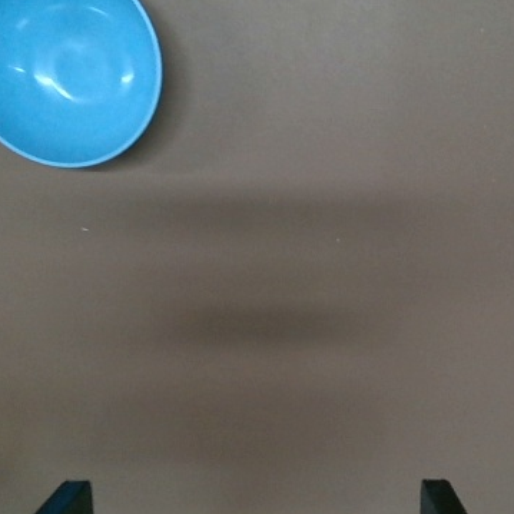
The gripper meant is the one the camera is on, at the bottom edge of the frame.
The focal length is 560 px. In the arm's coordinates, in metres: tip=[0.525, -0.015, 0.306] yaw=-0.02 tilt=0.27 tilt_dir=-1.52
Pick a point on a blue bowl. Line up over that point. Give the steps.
Blue bowl: pixel (56, 57)
Going straight down, the gripper lands at: (272, 224)
Gap right in the picture: about -0.152 m
Gap up in the picture: about 0.130 m
Picture right, in the arm's axes = (cos(yaw), sin(yaw)) = (cos(-0.02), sin(-0.02)) = (1.000, -0.020)
Picture up, in the arm's axes = (-sin(yaw), cos(yaw)) = (0.020, 1.000)
Move = gap right * picture right + gap up * picture up = -0.152 * (1.000, -0.020) + 0.130 * (0.020, 1.000) = (-0.149, 0.133) m
Goal = tip + move = (0.525, -0.015) + (-0.149, 0.133) = (0.376, 0.118) m
Length of the move = sqrt((-0.149)^2 + 0.133^2) = 0.200 m
Already lined up (within 0.02 m)? 0.200 >= 0.02, so no
